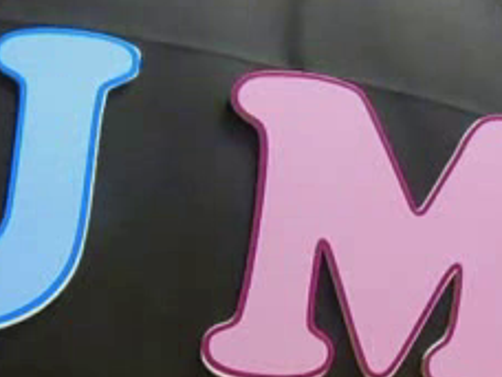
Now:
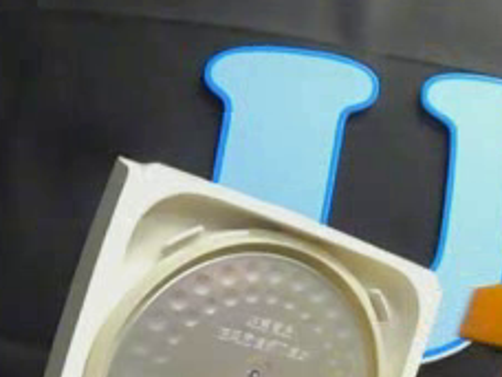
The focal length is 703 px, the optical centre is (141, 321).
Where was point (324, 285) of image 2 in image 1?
out of view
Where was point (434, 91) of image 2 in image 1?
[6, 48]
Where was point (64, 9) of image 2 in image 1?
out of view
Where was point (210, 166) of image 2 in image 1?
out of view
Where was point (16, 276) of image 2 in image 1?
out of view
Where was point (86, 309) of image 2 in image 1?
out of view
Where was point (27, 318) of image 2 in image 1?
out of view
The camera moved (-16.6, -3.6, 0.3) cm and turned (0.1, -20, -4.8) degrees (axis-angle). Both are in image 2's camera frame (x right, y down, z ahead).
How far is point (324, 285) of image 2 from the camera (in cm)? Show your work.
In image 1: out of view, so can't triangulate
Estimated depth ≈ 42.6 cm
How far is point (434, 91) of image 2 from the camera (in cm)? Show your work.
In image 1: (6, 48)
Lens distortion: too large to triangulate
Estimated depth ≈ 59.5 cm
